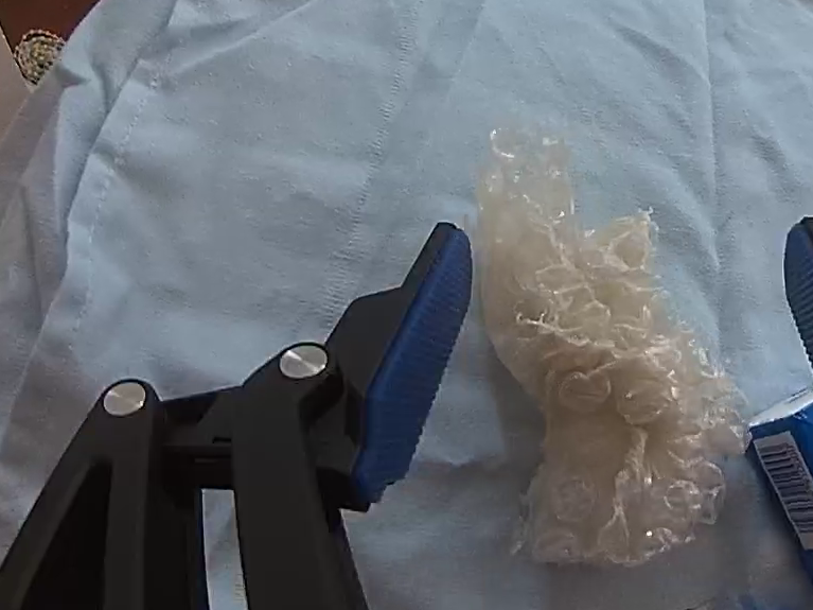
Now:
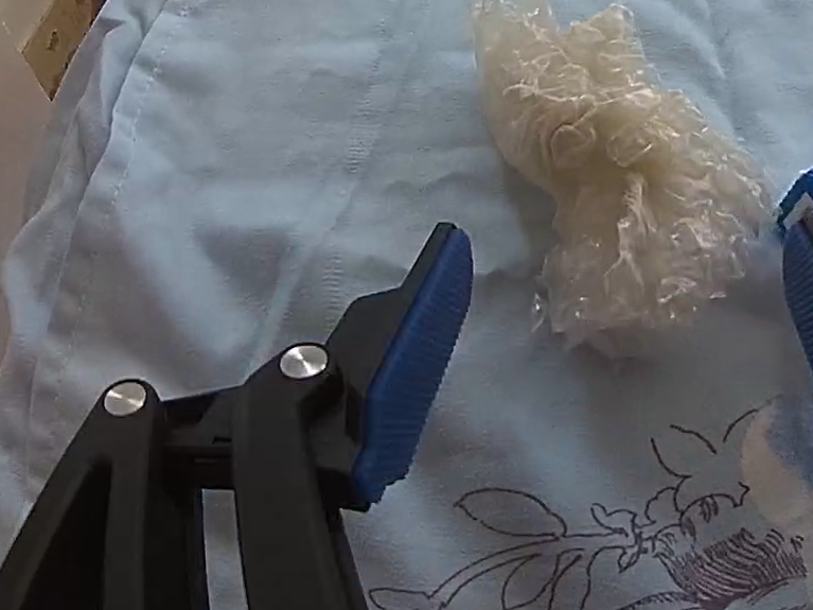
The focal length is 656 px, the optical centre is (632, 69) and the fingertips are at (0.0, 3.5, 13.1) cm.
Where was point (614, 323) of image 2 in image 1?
[592, 554]
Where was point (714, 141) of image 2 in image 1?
[714, 391]
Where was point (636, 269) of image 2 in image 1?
[626, 523]
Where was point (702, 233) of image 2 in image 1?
[692, 495]
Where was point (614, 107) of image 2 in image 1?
[633, 363]
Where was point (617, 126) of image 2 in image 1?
[633, 384]
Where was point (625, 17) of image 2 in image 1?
[650, 235]
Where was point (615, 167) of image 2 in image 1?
[622, 421]
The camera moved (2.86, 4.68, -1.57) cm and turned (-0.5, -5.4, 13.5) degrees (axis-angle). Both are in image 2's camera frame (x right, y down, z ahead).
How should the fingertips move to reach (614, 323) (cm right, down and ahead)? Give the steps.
Same point in image 1: (592, 554)
Lens distortion: too large to triangulate
Depth by eye ≈ 12.6 cm
Right of the camera ≈ -0.4 cm
Down from the camera ≈ 5.1 cm
From the fingertips = (right, down, depth) - fingertips = (-0.4, 5.1, 12.6) - (0.0, 3.5, 13.1) = (-0.4, 1.6, -0.5) cm
Between the fingers? maybe
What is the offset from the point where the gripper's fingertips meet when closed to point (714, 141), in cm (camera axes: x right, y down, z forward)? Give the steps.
Same point in image 1: (714, 391)
Lens distortion: too large to triangulate
Depth by eye ≈ 14.5 cm
Right of the camera = (x - centre x) · depth / focal length = (714 - 632) · 14.5 / 656 = 1.8 cm
Down from the camera = (y - centre y) · depth / focal length = (141 - 69) · 14.5 / 656 = 1.6 cm
From the fingertips = (right, down, depth) - fingertips = (1.8, 1.6, 14.5) - (0.0, 3.5, 13.1) = (1.8, -1.9, 1.4) cm
Between the fingers? no
